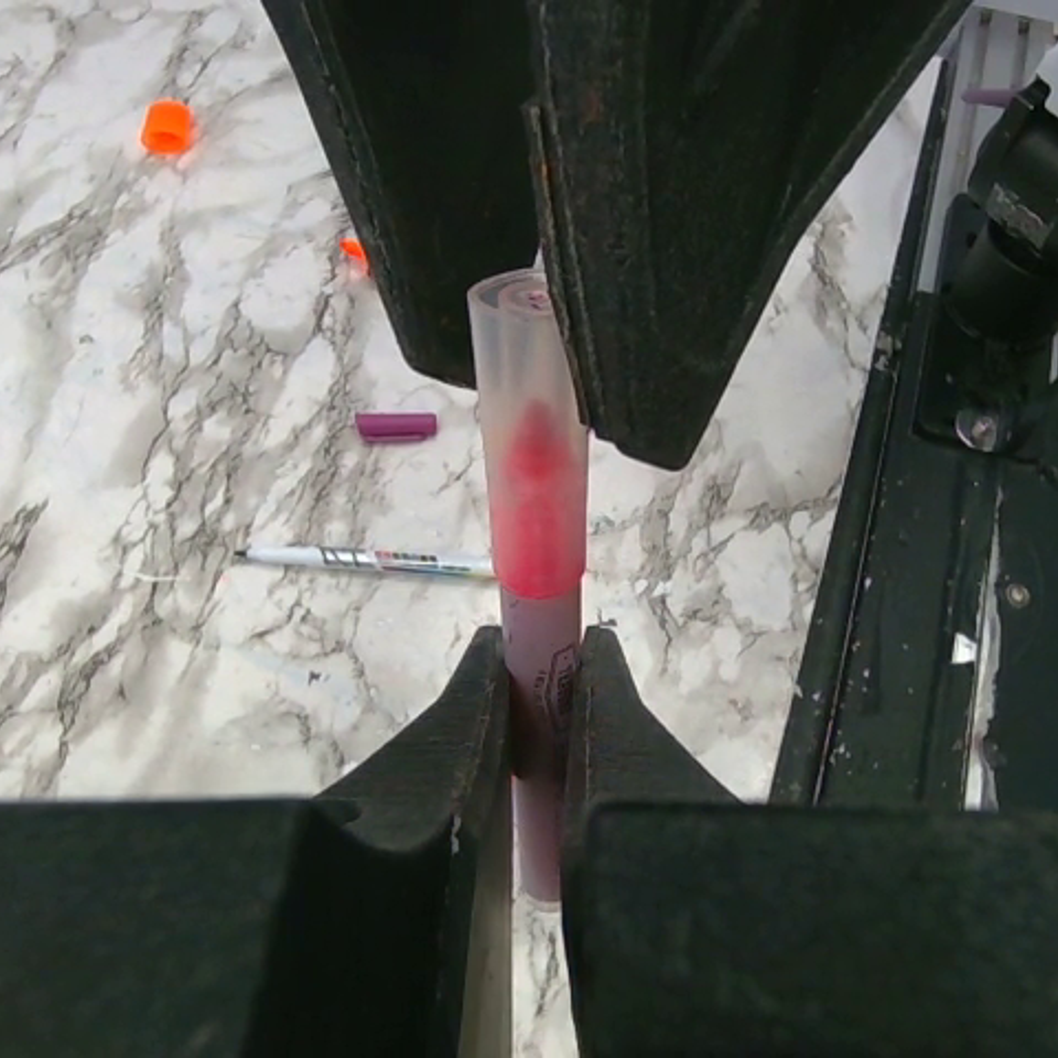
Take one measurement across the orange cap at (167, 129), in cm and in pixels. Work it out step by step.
Physical span: about 3.5 cm
Endpoints: (167, 100), (167, 155)
Span in the image = 155 - 100 = 55 px
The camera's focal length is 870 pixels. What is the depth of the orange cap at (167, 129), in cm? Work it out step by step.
Distance from the camera = focal length * physical span / span in the image = 870 * 3.5 / 55 = 55.4 cm
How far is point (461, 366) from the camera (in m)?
0.110
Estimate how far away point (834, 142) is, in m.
0.090
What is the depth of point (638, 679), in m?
0.402
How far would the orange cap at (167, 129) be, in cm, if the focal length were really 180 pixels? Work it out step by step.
Distance from the camera = focal length * physical span / span in the image = 180 * 3.5 / 55 = 11.5 cm
